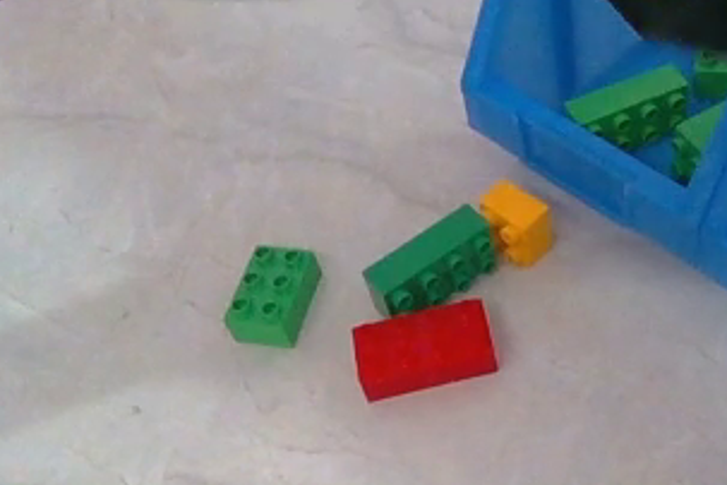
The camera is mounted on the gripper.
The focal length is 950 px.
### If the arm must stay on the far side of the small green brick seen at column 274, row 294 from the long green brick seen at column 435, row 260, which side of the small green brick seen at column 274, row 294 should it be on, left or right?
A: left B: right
A

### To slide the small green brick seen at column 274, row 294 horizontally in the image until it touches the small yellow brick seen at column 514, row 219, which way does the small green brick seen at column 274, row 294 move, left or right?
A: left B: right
B

